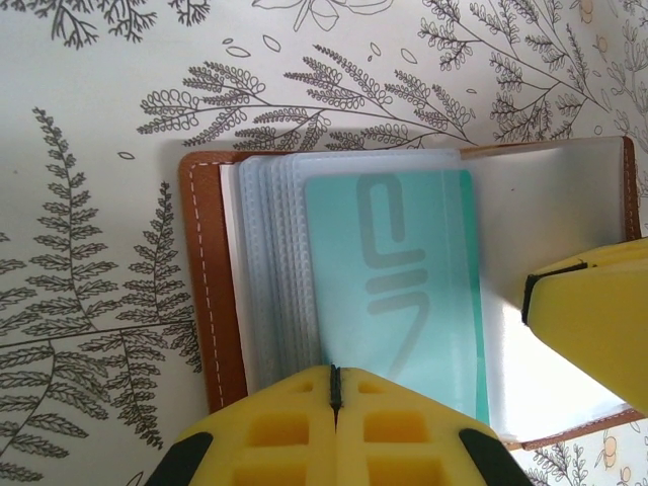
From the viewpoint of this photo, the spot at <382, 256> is 102 millimeters away.
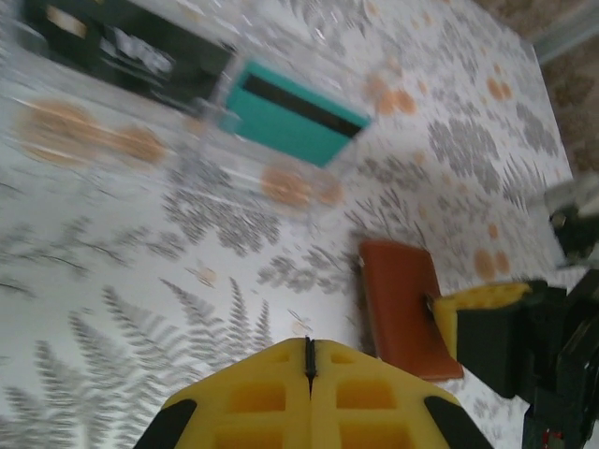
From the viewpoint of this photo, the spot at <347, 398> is 72 millimeters away.
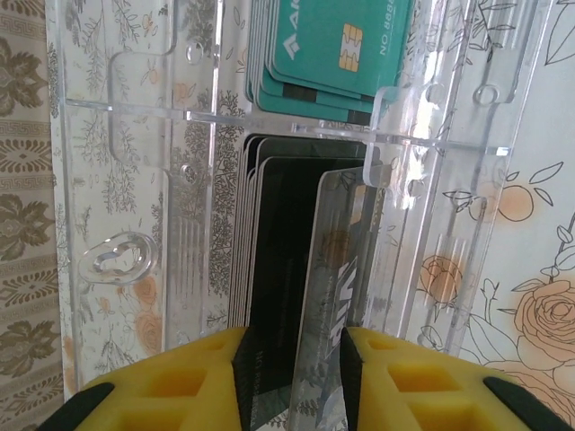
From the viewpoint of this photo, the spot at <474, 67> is 122 millimeters away.
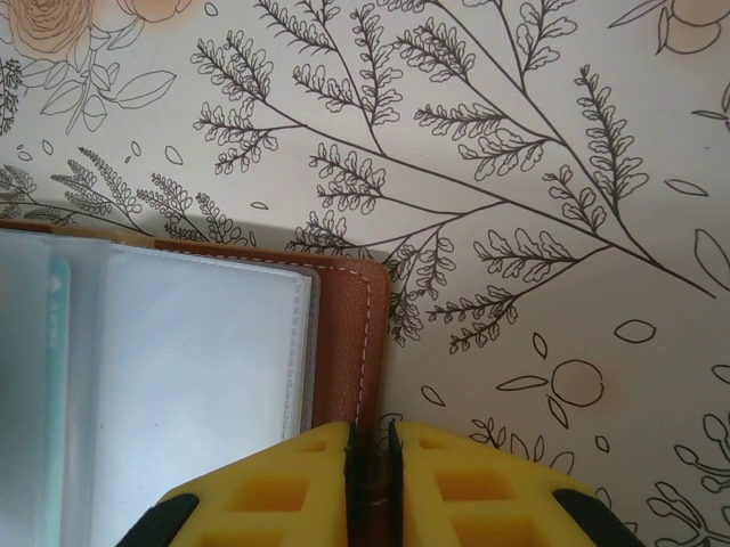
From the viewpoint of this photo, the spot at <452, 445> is 78 millimeters away.
